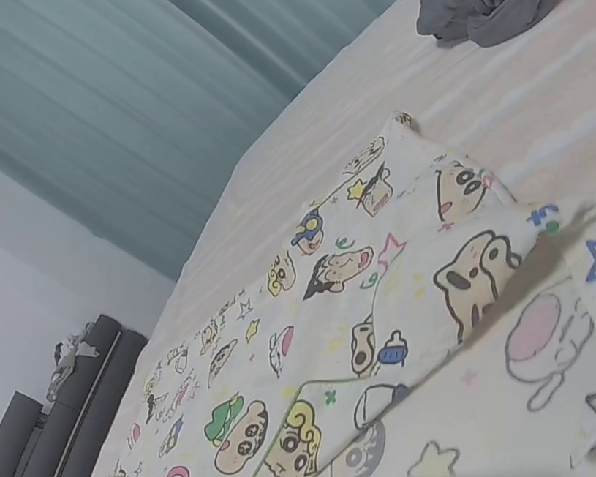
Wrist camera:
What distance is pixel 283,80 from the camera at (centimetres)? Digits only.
160.0
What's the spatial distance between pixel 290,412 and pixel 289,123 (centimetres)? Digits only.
91.6
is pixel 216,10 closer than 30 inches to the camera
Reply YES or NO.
NO
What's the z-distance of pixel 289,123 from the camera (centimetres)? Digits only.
101.4
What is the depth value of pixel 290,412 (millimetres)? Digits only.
190
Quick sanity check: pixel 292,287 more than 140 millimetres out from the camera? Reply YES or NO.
YES
